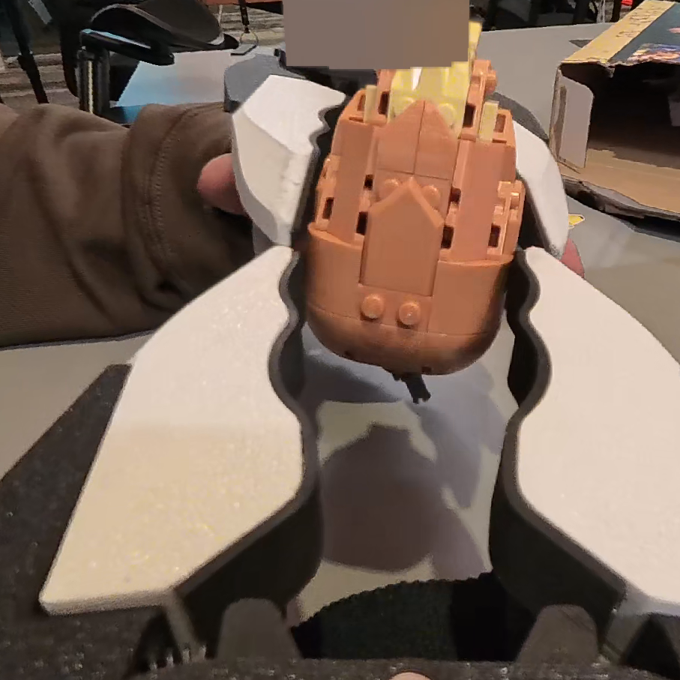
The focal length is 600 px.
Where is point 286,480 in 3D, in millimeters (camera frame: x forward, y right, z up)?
(77, -6, -17)

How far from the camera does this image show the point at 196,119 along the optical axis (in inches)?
12.09

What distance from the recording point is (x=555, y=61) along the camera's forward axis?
2.255 ft

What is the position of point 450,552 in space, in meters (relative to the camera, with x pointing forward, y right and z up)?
(0.220, 0.042, -0.075)

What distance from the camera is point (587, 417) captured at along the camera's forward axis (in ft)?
0.269

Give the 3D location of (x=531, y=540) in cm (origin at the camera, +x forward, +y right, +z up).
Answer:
(7.0, 2.3, -2.3)

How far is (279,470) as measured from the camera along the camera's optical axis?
0.258 ft

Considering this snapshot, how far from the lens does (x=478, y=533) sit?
8.84 inches

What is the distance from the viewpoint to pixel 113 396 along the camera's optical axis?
0.091 m

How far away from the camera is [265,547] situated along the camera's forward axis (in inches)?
2.83

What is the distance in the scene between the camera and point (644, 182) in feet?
1.383

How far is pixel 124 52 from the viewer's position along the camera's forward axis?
62.9 centimetres
